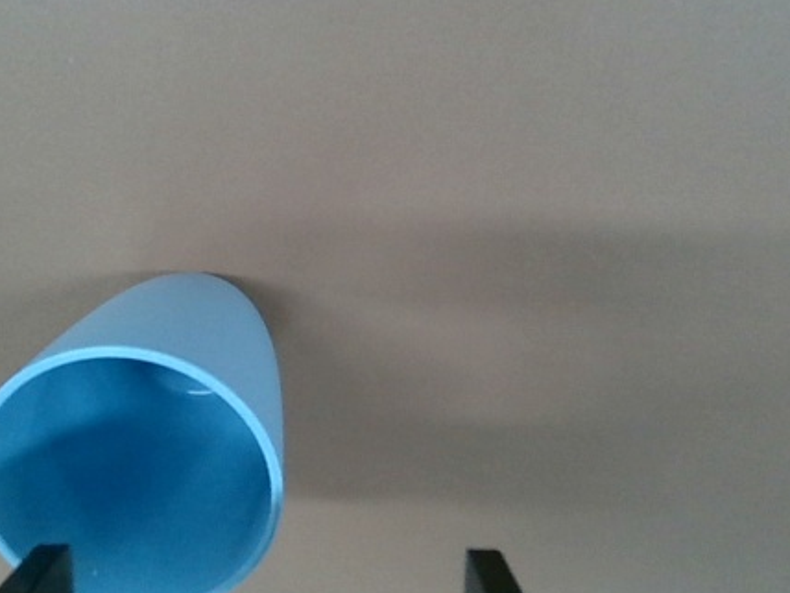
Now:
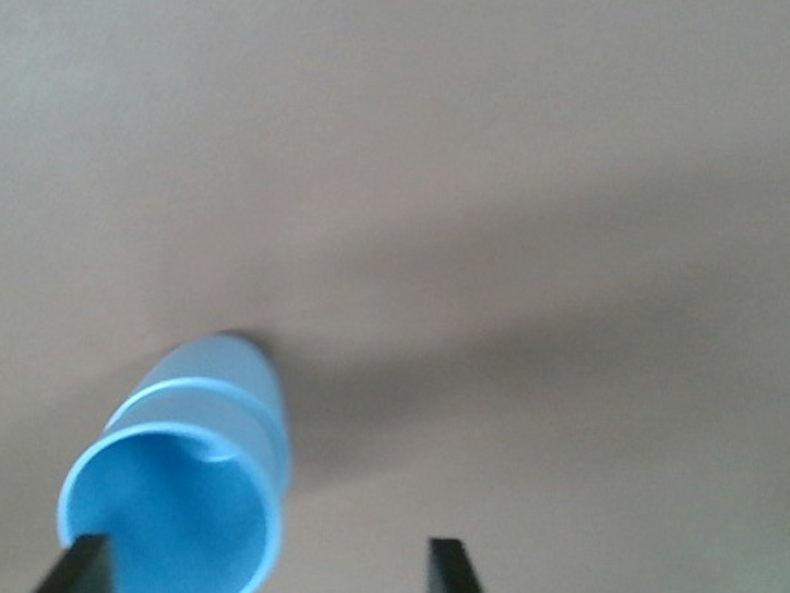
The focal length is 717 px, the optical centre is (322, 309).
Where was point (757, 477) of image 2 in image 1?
out of view
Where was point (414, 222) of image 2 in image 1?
out of view
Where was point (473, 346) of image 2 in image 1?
out of view
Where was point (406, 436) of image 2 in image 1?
out of view
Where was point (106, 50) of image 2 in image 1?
out of view
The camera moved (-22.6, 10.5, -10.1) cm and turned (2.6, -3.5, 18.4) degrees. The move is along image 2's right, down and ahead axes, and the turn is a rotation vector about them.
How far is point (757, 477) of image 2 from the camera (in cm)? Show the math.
Match in image 1: out of view, so can't triangulate
Estimated depth: about 42.5 cm
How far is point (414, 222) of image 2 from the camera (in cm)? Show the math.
Match in image 1: out of view, so can't triangulate
Estimated depth: about 37.4 cm
